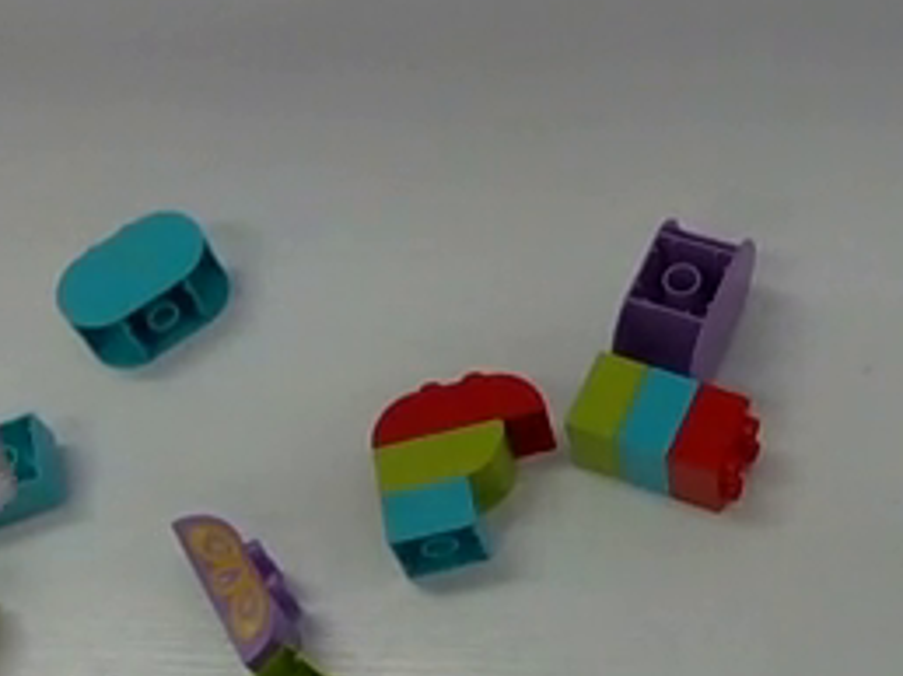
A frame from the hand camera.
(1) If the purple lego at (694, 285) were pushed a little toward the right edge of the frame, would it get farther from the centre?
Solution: yes
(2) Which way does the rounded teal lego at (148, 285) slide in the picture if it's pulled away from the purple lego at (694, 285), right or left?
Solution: left
